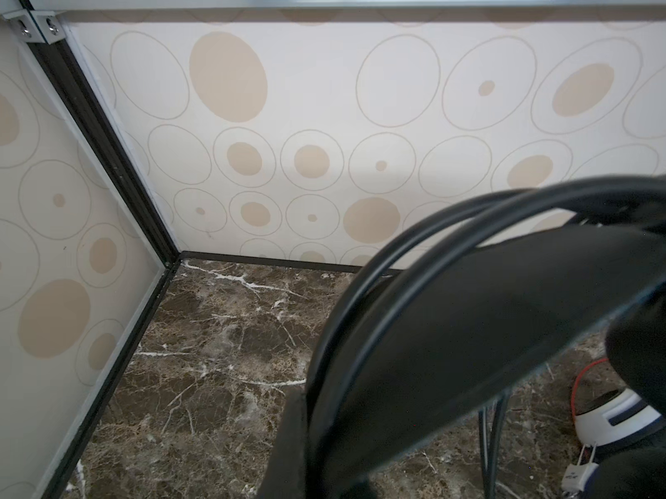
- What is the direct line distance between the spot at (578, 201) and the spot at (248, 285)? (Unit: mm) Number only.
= 526
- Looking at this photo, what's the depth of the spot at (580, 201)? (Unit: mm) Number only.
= 77
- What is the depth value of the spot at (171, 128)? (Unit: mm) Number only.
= 417
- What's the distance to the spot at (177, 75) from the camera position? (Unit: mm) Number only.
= 364
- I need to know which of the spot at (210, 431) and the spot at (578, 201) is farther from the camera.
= spot at (210, 431)
